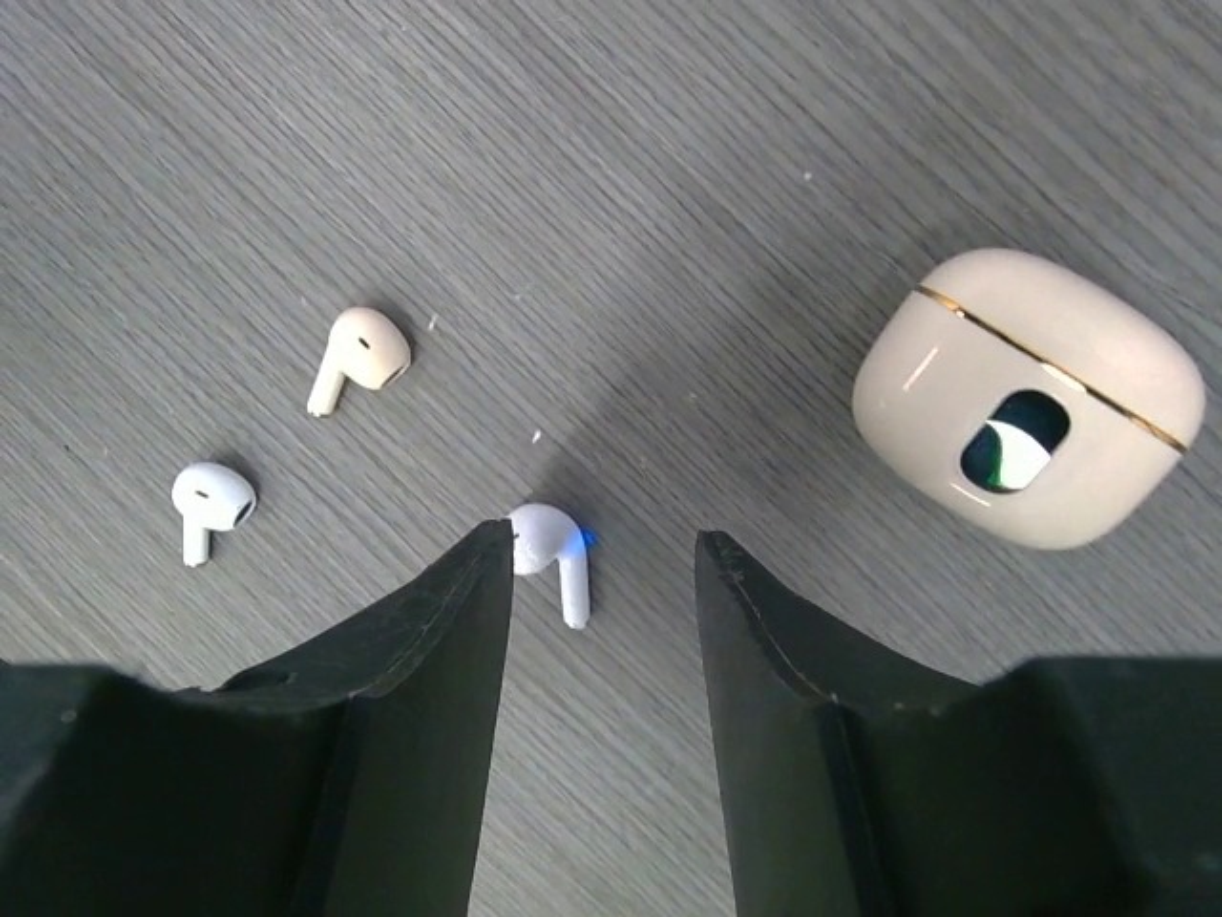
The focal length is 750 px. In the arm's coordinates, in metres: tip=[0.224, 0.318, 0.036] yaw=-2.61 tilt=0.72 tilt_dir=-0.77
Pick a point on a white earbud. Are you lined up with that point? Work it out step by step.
White earbud: at (550, 556)
Going straight down, the gripper lands at: (621, 522)
Gap right in the picture ≈ -0.015 m
Gap up in the picture ≈ -0.008 m
Picture right, in the arm's axes = (cos(yaw), sin(yaw)) = (cos(-2.61), sin(-2.61)) = (-0.862, -0.507)
Picture up, in the arm's axes = (-sin(yaw), cos(yaw)) = (0.507, -0.862)
Move = gap right * picture right + gap up * picture up = -0.015 * (-0.862, -0.507) + (-0.008) * (0.507, -0.862) = (0.009, 0.015) m
Goal = tip + move = (0.224, 0.318) + (0.009, 0.015) = (0.233, 0.333) m
Length of the move = sqrt(0.009^2 + 0.015^2) = 0.017 m
Lined up (within 0.02 m)? 0.017 < 0.02, so yes
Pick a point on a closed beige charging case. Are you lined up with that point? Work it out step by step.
Closed beige charging case: at (1032, 392)
Going straight down, the gripper lands at: (621, 522)
Gap right in the picture ≈ 0.073 m
Gap up in the picture ≈ 0.034 m
Picture right, in the arm's axes = (cos(yaw), sin(yaw)) = (cos(-2.61), sin(-2.61)) = (-0.862, -0.507)
Picture up, in the arm's axes = (-sin(yaw), cos(yaw)) = (0.507, -0.862)
Move = gap right * picture right + gap up * picture up = 0.073 * (-0.862, -0.507) + 0.034 * (0.507, -0.862) = (-0.046, -0.066) m
Goal = tip + move = (0.224, 0.318) + (-0.046, -0.066) = (0.178, 0.252) m
Length of the move = sqrt((-0.046)^2 + (-0.066)^2) = 0.080 m
Lined up (within 0.02 m)? 0.080 >= 0.02, so no
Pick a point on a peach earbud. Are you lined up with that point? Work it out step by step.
Peach earbud: at (356, 356)
Going straight down, the gripper lands at: (621, 522)
Gap right in the picture ≈ -0.055 m
Gap up in the picture ≈ 0.036 m
Picture right, in the arm's axes = (cos(yaw), sin(yaw)) = (cos(-2.61), sin(-2.61)) = (-0.862, -0.507)
Picture up, in the arm's axes = (-sin(yaw), cos(yaw)) = (0.507, -0.862)
Move = gap right * picture right + gap up * picture up = -0.055 * (-0.862, -0.507) + 0.036 * (0.507, -0.862) = (0.066, -0.003) m
Goal = tip + move = (0.224, 0.318) + (0.066, -0.003) = (0.290, 0.315) m
Length of the move = sqrt(0.066^2 + (-0.003)^2) = 0.066 m
Lined up (within 0.02 m)? 0.066 >= 0.02, so no
